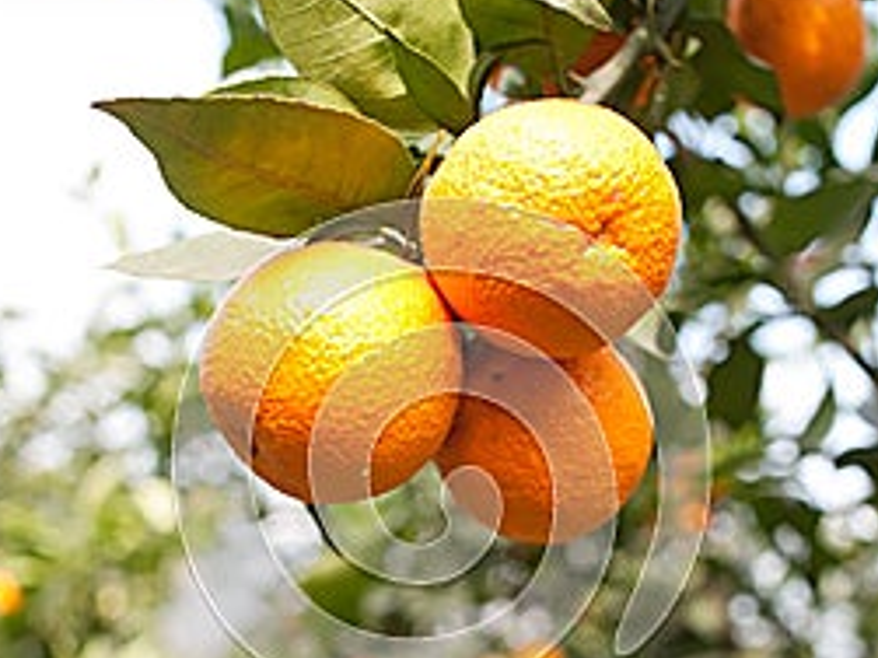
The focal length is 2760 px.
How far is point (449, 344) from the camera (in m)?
0.752
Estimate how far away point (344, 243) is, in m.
0.761
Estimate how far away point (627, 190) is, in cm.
73.5
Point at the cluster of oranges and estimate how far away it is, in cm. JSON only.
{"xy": [466, 334], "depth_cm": 77.3}
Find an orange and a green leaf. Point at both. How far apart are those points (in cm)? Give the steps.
Orange: at (334, 372), depth ≈ 73.6 cm
Green leaf: at (267, 159), depth ≈ 74.0 cm
Difference in the image plane ≈ 6.0 cm
Depth difference = 74.0 - 73.6 = 0.4 cm
Distance = sqrt(difference in the image plane^2 + depth difference^2) = sqrt(6.0^2 + 0.4^2) = 6.0 cm
